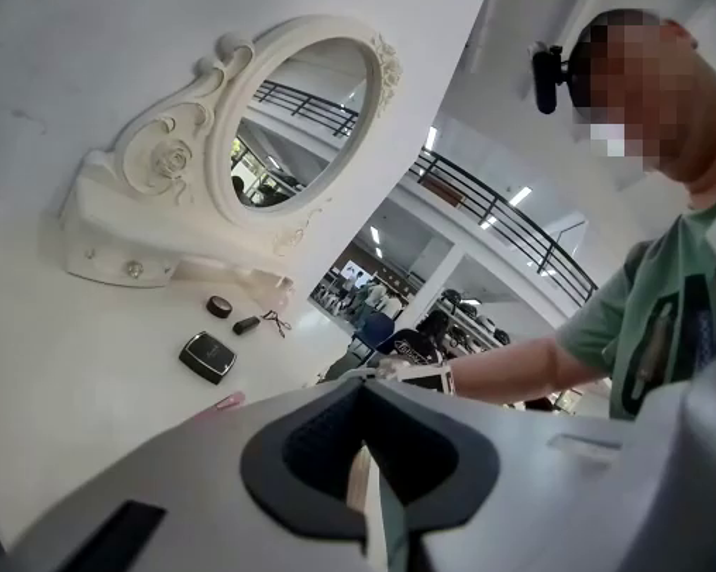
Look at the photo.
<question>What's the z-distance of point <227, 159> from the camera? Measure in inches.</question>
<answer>about 13.5 in</answer>
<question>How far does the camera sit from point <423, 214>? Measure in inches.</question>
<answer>about 129.2 in</answer>
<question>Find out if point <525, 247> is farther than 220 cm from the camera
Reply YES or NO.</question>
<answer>YES</answer>
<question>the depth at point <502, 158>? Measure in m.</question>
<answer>about 3.800 m</answer>
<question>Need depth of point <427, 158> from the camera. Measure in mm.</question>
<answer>about 3497 mm</answer>
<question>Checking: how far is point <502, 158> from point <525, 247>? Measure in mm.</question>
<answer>about 2265 mm</answer>
